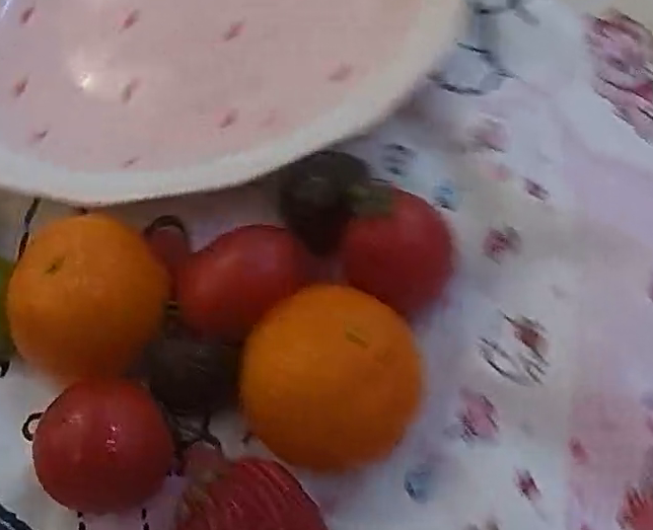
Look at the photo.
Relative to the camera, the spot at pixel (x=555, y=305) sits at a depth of 6.3 in.
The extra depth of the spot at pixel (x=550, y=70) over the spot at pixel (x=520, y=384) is 1.8 in.
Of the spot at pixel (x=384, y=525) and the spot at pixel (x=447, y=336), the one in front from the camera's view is the spot at pixel (x=384, y=525).
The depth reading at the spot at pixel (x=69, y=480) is 5.2 in.
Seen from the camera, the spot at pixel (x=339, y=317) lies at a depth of 5.5 in.
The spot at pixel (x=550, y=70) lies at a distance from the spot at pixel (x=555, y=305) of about 3.5 in.
